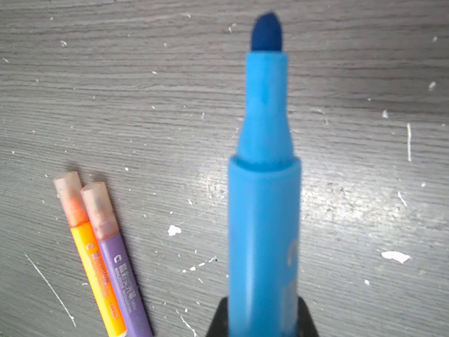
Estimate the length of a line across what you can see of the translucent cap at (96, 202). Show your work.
True size ≈ 3.8 cm
Opposite edges: (91, 183), (108, 238)
Size in the image = sqrt((108 - 91)^2 + (238 - 183)^2) = 58 px
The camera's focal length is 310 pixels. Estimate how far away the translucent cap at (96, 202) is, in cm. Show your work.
Depth = focal length * true size / size in the image = 310 * 3.8 / 58 = 20.3 cm
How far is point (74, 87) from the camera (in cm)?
20.4
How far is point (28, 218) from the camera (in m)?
0.268
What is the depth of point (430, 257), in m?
0.152
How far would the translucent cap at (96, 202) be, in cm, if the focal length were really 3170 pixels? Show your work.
Depth = focal length * true size / size in the image = 3170 * 3.8 / 58 = 207.7 cm
